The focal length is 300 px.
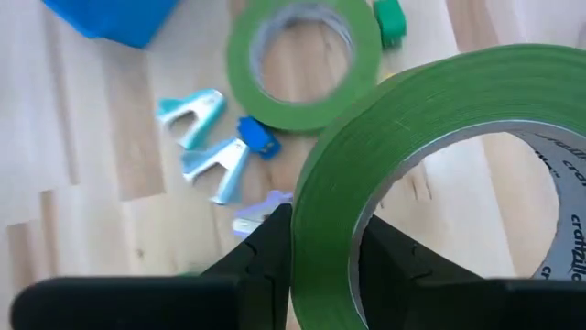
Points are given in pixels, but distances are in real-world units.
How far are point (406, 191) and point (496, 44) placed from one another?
0.129m

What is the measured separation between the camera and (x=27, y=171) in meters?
0.293

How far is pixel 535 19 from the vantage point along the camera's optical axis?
21.8 cm

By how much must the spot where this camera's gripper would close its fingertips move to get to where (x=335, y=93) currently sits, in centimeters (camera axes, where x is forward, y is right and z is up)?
(10.8, 2.0, 7.2)

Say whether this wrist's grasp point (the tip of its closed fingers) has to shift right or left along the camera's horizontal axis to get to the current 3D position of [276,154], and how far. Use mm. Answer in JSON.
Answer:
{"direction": "left", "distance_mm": 26}

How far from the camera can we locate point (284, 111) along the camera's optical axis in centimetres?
22.4

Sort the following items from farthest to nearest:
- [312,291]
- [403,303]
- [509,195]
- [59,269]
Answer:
[59,269]
[509,195]
[312,291]
[403,303]

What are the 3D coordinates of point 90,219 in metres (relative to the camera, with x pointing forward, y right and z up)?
(0.277, -0.192, -0.049)

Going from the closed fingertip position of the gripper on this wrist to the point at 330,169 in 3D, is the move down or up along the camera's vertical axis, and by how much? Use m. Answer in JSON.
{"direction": "up", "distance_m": 0.018}

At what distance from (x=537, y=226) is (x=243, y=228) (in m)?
0.217

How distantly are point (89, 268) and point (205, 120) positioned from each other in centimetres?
17.9

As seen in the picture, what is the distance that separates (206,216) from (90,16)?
0.216m

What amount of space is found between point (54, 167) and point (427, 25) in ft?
1.184

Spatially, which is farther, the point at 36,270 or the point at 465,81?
the point at 36,270

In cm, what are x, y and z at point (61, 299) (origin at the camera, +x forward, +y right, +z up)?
(3.6, -2.8, -1.6)

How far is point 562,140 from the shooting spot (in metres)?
0.081

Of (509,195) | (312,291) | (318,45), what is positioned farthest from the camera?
(318,45)

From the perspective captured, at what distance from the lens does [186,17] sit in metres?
0.271

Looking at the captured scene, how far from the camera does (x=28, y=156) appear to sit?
294 mm

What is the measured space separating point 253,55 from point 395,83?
0.603ft

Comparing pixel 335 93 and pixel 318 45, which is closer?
pixel 335 93

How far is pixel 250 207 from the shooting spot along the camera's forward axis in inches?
9.39

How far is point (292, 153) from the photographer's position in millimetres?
246

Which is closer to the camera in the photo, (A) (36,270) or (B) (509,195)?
(B) (509,195)

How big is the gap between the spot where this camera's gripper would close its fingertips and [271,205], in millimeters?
126

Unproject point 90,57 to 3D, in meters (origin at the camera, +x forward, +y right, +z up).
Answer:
(0.288, -0.199, 0.107)

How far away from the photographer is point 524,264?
211mm
